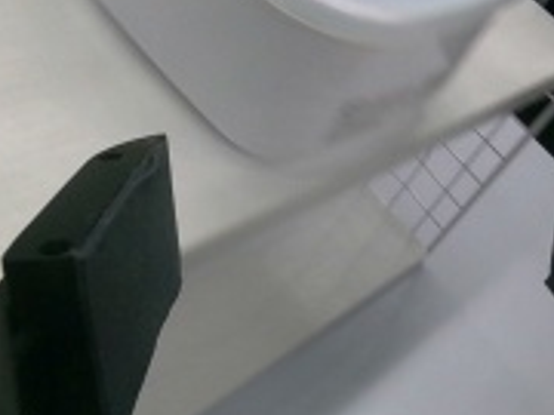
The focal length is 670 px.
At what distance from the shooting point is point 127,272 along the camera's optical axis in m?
0.09

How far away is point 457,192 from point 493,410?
188 mm

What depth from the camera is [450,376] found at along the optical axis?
432 millimetres

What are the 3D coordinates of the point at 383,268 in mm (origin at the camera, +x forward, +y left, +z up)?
(451, -73, -42)

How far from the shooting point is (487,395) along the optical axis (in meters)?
0.43

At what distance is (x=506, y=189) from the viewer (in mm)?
573

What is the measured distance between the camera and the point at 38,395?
0.259 feet

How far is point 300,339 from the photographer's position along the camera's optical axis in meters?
0.40

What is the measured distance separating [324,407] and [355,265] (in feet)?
0.32

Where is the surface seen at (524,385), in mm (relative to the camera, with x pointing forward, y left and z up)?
(449, -171, -123)

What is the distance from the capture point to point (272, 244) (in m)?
0.43

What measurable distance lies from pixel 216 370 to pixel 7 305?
0.30 meters

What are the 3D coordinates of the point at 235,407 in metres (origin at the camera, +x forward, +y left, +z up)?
(0.372, 0.022, -0.110)

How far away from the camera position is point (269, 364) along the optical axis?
1.246ft

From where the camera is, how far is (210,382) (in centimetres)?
36.2
